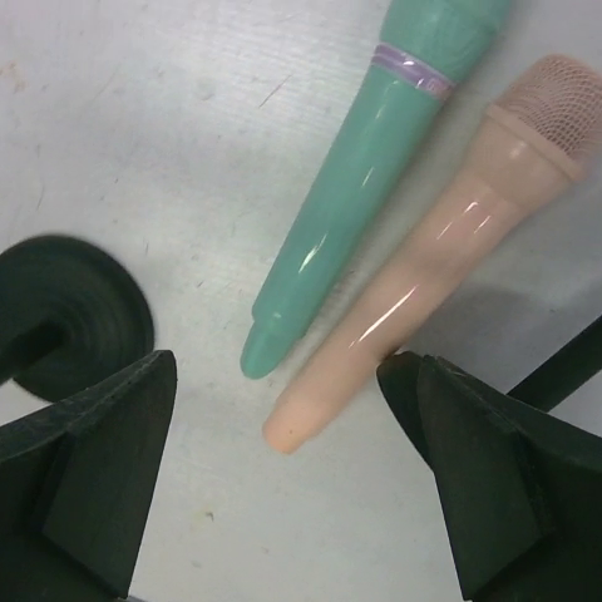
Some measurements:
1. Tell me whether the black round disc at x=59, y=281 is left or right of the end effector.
Left, that's it.
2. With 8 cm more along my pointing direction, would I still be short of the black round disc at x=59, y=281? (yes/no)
Yes.
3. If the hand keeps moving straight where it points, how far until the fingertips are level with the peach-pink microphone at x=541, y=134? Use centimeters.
The peach-pink microphone at x=541, y=134 is 8.5 cm ahead.
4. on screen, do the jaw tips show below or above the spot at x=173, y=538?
The jaw tips appear above the spot at x=173, y=538 in the photo.
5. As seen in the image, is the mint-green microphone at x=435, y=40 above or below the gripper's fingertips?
In the image, the mint-green microphone at x=435, y=40 is above the gripper's fingertips.
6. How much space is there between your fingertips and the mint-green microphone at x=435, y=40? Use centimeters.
13.4 cm.
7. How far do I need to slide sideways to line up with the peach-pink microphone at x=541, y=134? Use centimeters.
Best guess: 9.2 cm right.
